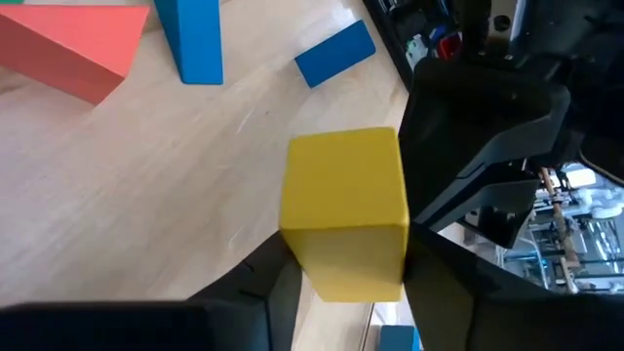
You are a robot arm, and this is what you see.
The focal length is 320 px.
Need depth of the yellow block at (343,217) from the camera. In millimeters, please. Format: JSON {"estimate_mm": 74}
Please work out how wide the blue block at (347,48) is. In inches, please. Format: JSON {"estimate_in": 1.1}
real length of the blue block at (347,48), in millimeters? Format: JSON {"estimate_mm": 63}
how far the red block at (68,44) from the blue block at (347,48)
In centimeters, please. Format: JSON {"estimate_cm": 20.2}
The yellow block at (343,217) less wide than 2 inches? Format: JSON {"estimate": true}
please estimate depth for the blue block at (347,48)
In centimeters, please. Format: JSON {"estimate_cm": 26.7}
